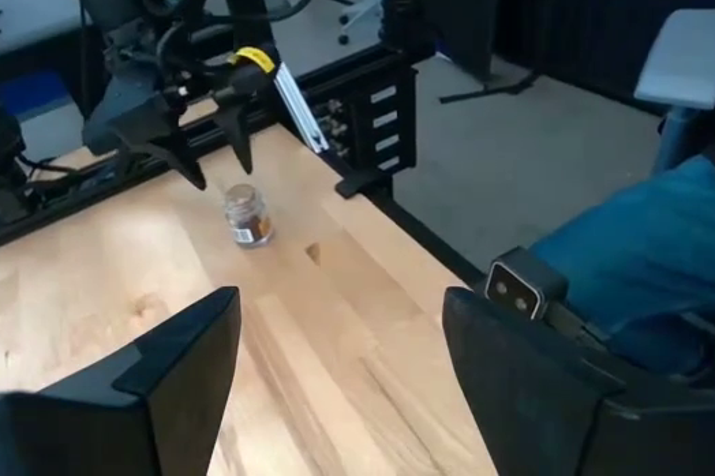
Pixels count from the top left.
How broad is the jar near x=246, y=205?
39 mm
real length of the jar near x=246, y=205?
64 mm
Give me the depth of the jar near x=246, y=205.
429 mm
